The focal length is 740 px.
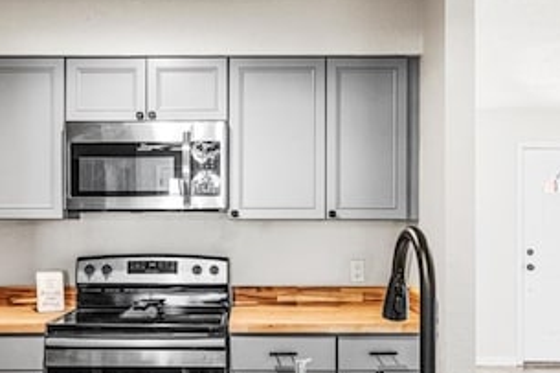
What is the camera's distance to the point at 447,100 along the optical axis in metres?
3.27

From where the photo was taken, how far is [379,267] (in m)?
3.88

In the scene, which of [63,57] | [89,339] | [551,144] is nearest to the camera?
[89,339]

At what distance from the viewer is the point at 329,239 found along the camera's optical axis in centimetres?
389

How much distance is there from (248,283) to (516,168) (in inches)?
154

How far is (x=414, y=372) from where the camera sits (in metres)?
3.10

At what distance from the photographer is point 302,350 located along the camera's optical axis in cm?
318

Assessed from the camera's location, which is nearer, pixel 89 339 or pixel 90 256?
pixel 89 339

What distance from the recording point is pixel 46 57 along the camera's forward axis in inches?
140

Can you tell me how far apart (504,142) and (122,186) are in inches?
176

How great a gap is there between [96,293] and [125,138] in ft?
2.69

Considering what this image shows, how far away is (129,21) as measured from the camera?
358cm

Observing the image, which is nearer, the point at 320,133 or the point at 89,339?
the point at 89,339

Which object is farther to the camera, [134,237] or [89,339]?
[134,237]

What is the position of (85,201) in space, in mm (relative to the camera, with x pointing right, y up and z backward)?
(-930, -70, -3470)

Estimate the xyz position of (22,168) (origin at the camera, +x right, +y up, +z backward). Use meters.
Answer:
(-1.24, 0.09, -3.49)

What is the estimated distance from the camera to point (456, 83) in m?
3.28

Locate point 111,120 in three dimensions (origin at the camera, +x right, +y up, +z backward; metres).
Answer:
(-0.81, 0.32, -3.53)

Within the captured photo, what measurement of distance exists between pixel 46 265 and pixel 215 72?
1314 millimetres

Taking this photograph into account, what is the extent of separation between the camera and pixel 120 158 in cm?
348

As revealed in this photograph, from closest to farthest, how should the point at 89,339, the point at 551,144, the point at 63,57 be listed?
the point at 89,339
the point at 63,57
the point at 551,144

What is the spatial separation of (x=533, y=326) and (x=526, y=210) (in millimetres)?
1051

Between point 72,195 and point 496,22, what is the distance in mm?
2419
